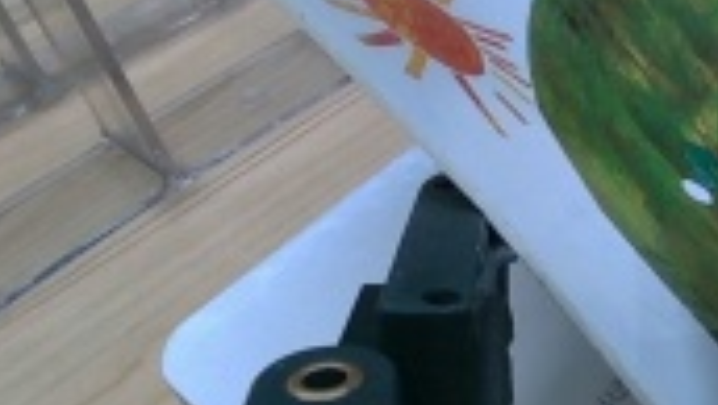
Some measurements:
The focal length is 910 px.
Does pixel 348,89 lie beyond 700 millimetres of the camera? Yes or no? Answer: No
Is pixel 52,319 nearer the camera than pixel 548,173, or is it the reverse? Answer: pixel 548,173
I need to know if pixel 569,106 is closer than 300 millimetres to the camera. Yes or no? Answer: Yes
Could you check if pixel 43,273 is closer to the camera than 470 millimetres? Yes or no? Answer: Yes
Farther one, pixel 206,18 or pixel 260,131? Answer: pixel 206,18
